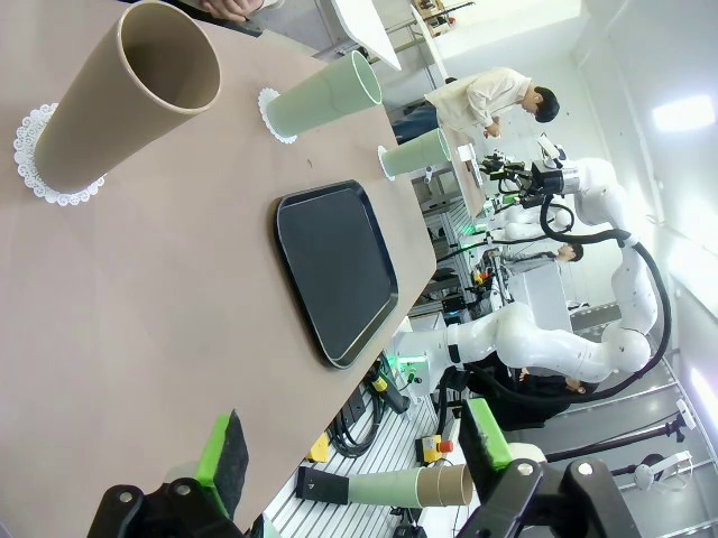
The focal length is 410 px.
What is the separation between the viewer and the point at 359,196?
790 mm

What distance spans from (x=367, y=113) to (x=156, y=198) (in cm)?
74.1

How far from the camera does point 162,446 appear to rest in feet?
0.986

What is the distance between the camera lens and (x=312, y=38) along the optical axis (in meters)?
2.735

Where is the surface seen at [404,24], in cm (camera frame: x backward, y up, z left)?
(-357.5, 255.2, -46.5)

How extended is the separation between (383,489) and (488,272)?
2209 mm

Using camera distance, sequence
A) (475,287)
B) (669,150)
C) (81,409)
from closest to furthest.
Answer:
(81,409)
(475,287)
(669,150)

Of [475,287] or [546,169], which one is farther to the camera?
[475,287]

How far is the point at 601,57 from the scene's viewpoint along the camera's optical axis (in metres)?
3.448

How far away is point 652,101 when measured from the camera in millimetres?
2848

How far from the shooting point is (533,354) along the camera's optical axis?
930mm

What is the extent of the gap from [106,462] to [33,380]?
3.36 inches

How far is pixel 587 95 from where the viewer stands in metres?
4.041

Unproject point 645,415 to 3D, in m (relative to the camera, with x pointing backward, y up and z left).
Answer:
(-3.079, -1.360, -2.781)

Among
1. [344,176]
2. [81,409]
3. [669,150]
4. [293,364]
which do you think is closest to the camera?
[81,409]

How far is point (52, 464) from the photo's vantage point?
0.208 m

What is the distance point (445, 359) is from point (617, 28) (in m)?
3.952

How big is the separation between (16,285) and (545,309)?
2668mm

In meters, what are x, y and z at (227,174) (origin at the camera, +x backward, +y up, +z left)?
(-0.464, 0.122, 0.159)

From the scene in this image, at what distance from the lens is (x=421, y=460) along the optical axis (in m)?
1.128

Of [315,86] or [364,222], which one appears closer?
[315,86]

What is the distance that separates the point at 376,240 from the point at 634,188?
14.404 ft

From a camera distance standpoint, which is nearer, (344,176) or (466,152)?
(344,176)
